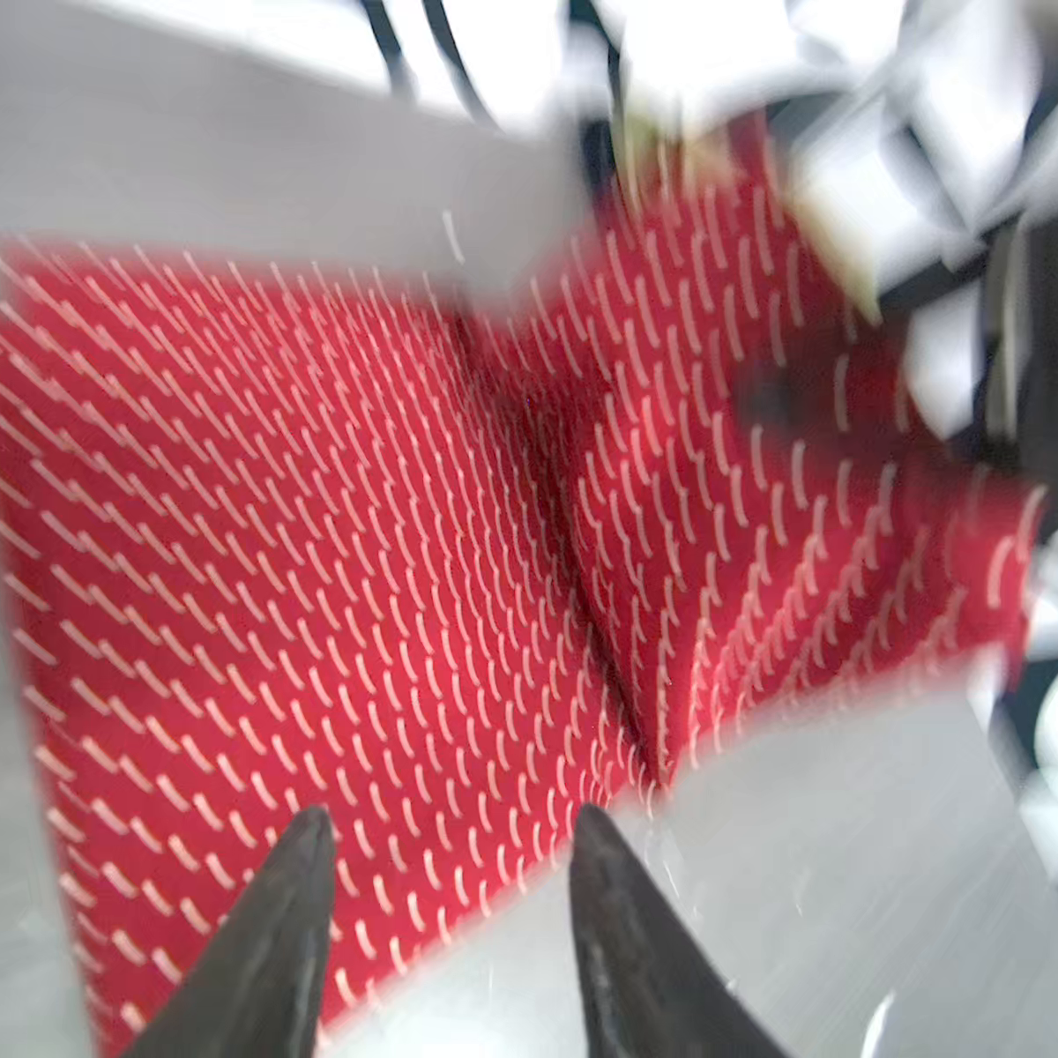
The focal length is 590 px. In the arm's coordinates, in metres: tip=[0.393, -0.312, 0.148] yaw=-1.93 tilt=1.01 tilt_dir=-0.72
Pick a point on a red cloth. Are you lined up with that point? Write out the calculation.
Red cloth: pixel (331, 501)
Where the gripper would land if lowered straight down: (246, 833)
Gap right in the picture ≈ 0.018 m
Gap up in the picture ≈ 0.117 m
Picture right, in the arm's axes = (cos(yaw), sin(yaw)) = (cos(-1.93), sin(-1.93)) = (-0.352, -0.936)
Picture up, in the arm's axes = (-sin(yaw), cos(yaw)) = (0.936, -0.352)
Move = gap right × picture right + gap up × picture up = 0.018 × (-0.352, -0.936) + 0.117 × (0.936, -0.352) = (0.103, -0.058) m
New position = tip + move = (0.393, -0.312) + (0.103, -0.058) = (0.496, -0.370) m
Distance to move = √(0.103² + (-0.058)²) = 0.118 m
Lined up (within 0.02 m)? 0.118 ≥ 0.02, so no
